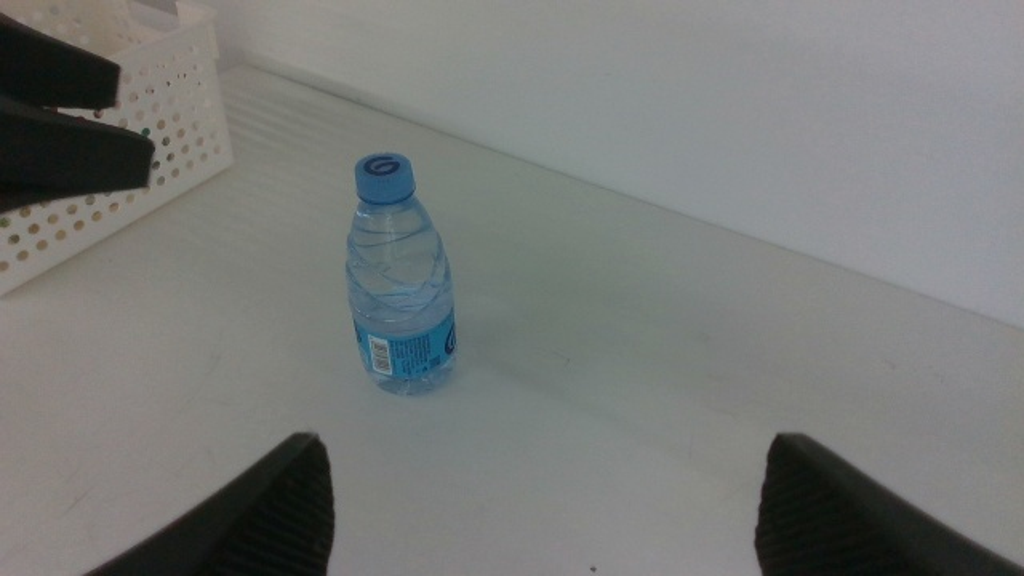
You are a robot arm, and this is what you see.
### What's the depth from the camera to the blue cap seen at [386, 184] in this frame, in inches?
15.4 in.

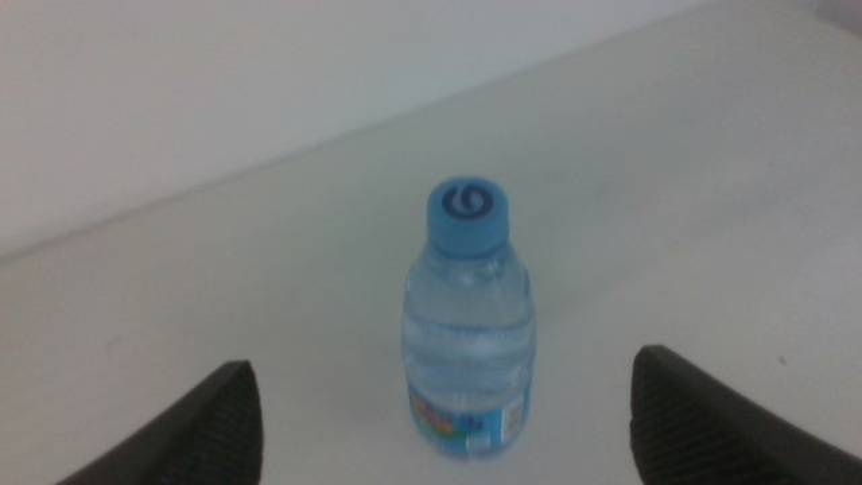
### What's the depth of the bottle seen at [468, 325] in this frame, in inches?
9.6 in.

